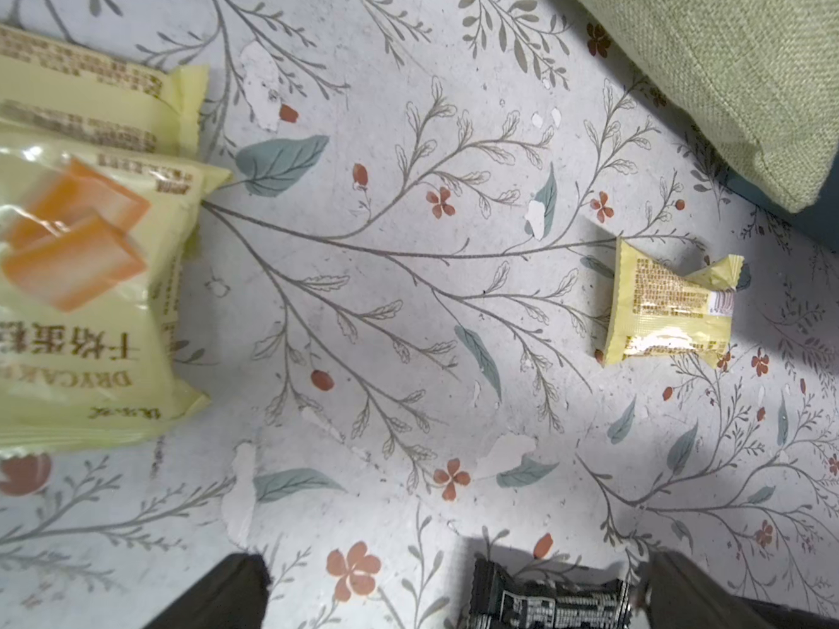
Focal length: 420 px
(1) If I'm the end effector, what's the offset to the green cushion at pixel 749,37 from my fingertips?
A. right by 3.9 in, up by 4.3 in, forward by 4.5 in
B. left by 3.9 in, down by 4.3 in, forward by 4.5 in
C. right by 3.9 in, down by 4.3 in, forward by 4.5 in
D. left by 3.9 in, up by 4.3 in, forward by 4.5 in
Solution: A.
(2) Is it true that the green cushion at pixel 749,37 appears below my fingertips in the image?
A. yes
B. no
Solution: B.
